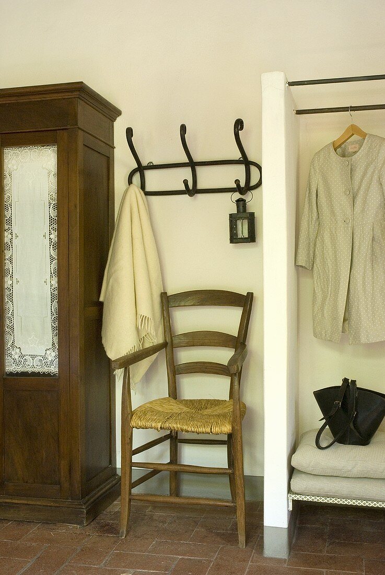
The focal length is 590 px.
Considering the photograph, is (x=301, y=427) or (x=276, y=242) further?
(x=301, y=427)

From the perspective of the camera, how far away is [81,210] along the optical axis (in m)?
2.78

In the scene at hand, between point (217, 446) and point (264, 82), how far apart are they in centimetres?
183

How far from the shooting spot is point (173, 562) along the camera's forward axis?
7.66ft

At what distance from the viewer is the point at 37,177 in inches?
111

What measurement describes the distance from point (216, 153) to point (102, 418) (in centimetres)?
151

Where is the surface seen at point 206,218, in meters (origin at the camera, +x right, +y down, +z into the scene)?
(0.08, -0.37, 3.13)

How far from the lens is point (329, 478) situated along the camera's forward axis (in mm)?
2404

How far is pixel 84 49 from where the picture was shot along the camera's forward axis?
10.8ft

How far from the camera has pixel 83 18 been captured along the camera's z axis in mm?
3283

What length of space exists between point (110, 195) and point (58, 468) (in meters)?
1.43

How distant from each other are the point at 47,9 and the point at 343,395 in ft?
8.67

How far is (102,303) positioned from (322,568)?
1607 mm

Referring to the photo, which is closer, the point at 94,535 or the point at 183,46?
the point at 94,535

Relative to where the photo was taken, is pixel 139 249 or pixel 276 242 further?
pixel 139 249

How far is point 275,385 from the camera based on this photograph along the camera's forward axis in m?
2.43

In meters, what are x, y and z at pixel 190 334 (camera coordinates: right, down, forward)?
(-0.01, 0.24, 3.03)

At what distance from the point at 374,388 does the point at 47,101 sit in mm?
2108

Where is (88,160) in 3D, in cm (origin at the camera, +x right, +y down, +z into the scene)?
(-51, -63, 289)

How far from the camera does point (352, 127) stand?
8.98 ft

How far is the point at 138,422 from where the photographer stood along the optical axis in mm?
2566
